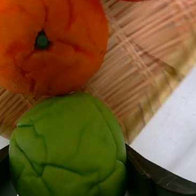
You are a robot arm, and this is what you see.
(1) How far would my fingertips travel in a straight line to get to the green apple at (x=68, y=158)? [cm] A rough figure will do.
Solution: My estimate: 5 cm.
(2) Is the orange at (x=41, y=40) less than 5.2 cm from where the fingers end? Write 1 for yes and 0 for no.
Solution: 0
